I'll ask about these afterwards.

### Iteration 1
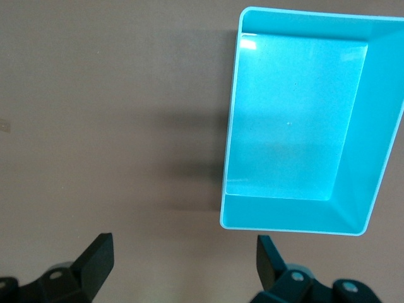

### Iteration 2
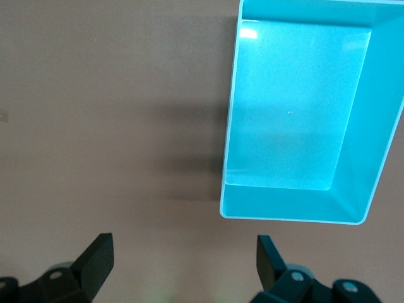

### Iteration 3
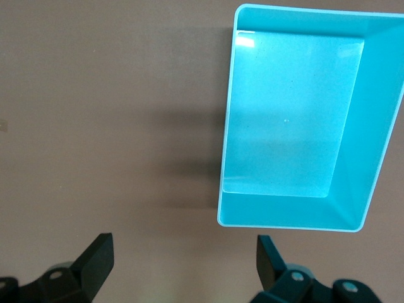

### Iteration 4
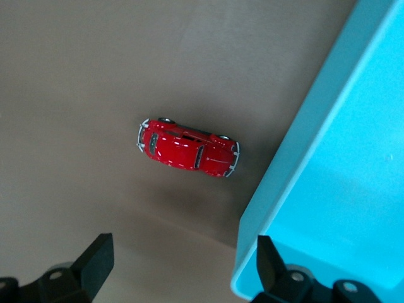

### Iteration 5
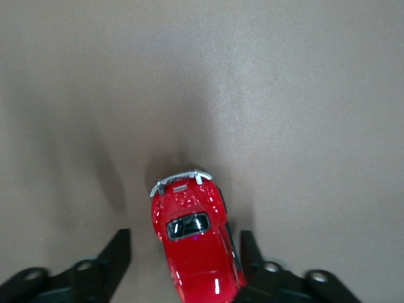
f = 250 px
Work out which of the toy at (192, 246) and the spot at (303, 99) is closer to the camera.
toy at (192, 246)
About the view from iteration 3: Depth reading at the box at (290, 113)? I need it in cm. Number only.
43.9
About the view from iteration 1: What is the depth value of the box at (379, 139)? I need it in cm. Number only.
37.2
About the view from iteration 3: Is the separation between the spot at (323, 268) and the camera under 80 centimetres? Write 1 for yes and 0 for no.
1
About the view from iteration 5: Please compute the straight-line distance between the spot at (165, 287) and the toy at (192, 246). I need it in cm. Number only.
6.5
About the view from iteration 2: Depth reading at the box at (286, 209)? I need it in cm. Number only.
41.8
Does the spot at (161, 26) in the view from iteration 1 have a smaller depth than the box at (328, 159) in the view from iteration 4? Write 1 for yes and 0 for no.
0
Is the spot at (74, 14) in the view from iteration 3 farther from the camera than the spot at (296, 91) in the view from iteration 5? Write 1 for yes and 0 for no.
1
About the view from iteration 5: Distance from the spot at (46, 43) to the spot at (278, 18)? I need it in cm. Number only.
14.2
